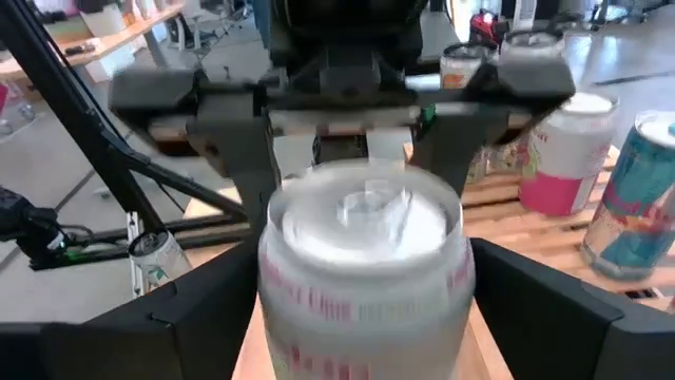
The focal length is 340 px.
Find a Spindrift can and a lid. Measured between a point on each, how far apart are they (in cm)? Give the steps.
Spindrift can: at (366, 257), depth ~ 8.5 cm
Lid: at (366, 215), depth ~ 9.7 cm
Gap across the image ~ 0.9 cm
Depth gap = 9.7 - 8.5 = 1.2 cm
Distance = sqrt(gap across the image**2 + depth gap**2) = sqrt(0.9**2 + 1.2**2) = 1.5 cm
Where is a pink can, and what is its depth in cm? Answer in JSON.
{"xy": [571, 138], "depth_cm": 29.7}
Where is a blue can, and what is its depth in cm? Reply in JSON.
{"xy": [629, 238], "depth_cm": 26.3}
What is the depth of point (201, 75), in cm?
13.5
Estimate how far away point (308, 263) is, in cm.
8.4
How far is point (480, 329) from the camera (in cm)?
28.3
